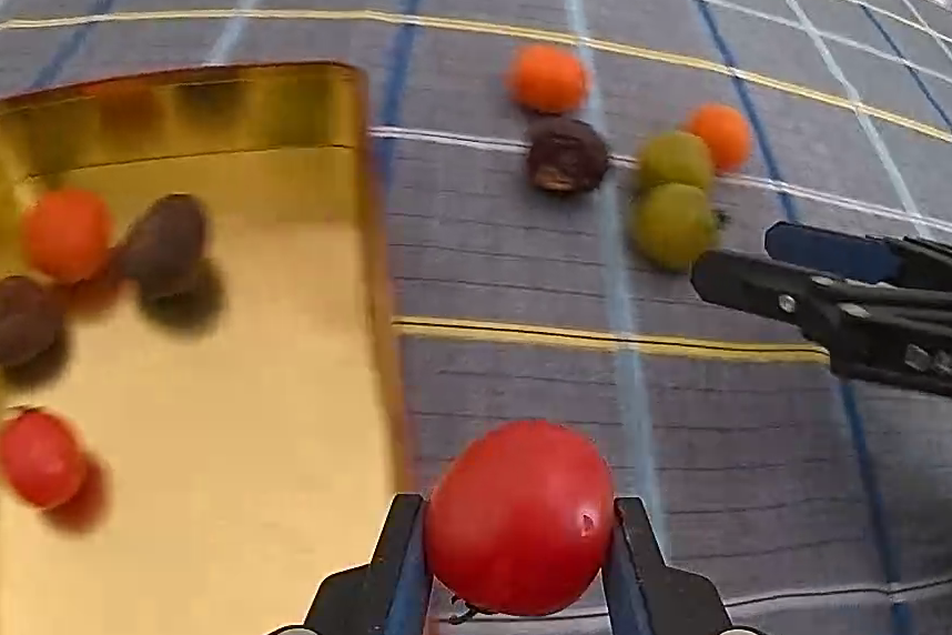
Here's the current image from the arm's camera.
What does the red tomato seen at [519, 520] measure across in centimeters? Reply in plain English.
I'd say 3.0 centimeters.
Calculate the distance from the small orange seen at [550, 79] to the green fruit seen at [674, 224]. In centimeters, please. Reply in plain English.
approx 10.5 centimeters
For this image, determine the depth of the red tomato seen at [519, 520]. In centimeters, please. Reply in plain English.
Its depth is about 10.0 centimeters.
